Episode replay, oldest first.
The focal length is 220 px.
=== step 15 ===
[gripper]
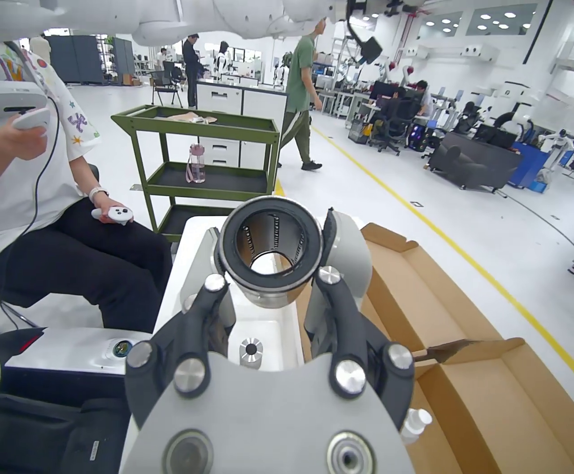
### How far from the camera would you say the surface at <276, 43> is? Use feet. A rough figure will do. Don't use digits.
Seventeen feet

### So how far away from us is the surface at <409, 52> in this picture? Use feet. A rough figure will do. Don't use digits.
Eighteen feet

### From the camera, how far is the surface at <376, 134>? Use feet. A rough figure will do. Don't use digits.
Thirteen feet

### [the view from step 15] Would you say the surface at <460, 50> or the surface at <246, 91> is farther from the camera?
The surface at <460, 50>

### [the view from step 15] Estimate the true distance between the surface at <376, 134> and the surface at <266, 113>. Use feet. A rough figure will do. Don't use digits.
Eleven feet

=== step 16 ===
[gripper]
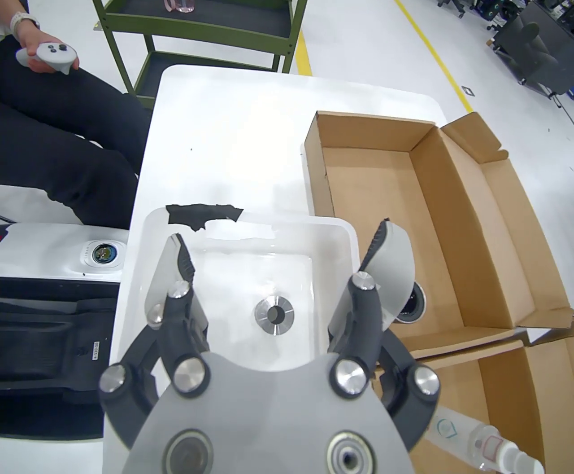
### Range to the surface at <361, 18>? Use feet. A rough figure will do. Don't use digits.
Six feet

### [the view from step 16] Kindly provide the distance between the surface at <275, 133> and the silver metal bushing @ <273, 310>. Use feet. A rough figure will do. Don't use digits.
One foot

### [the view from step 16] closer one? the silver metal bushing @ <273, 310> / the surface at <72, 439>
The silver metal bushing @ <273, 310>

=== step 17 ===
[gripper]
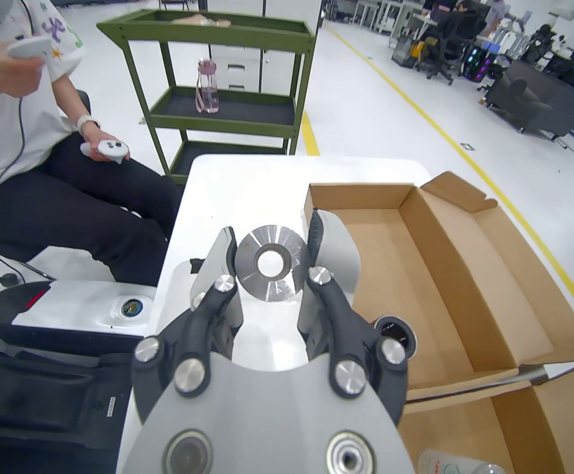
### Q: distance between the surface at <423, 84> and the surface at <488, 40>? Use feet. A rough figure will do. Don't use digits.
Six feet

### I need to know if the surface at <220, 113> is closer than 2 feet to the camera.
No

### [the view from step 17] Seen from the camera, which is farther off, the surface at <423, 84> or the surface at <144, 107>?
The surface at <423, 84>

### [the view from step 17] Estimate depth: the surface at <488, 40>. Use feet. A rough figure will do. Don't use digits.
Ten feet

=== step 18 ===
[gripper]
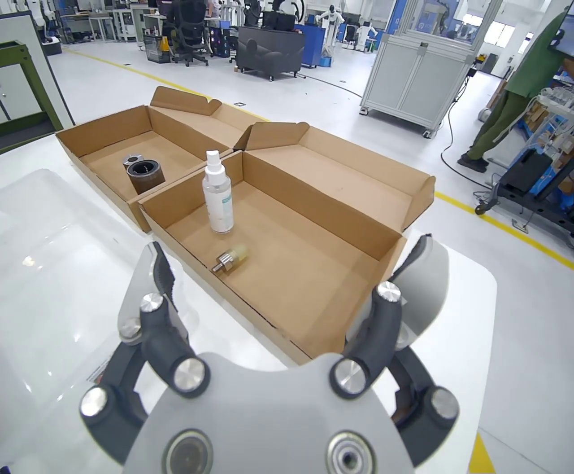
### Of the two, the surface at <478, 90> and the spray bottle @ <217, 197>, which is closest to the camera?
The spray bottle @ <217, 197>

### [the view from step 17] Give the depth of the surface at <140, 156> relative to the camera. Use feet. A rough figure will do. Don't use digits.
Five feet

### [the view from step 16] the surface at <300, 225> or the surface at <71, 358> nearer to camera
The surface at <300, 225>

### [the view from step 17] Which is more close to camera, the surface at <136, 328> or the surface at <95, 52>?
The surface at <136, 328>

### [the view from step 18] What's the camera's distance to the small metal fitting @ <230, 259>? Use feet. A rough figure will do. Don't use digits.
One foot

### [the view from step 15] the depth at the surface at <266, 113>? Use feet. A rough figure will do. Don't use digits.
Five feet

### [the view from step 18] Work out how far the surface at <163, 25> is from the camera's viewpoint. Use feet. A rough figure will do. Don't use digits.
Eleven feet

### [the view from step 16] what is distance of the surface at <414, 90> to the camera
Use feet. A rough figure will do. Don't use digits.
Five feet

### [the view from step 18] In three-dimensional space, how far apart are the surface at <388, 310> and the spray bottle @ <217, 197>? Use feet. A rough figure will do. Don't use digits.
One foot

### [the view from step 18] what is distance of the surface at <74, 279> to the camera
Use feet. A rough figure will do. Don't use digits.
One foot

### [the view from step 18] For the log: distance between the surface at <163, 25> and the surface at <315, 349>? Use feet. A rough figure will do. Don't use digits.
Sixteen feet

